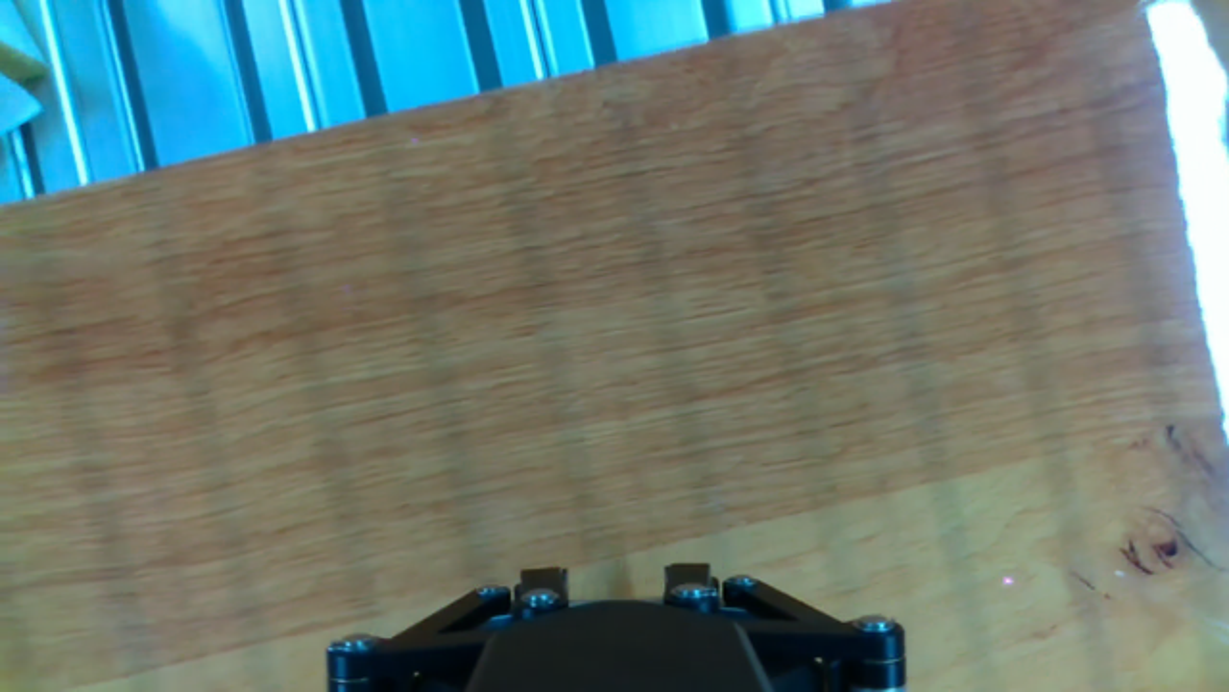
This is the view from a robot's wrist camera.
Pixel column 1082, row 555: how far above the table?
Pixel column 1082, row 555 is 0.0 cm above the table.
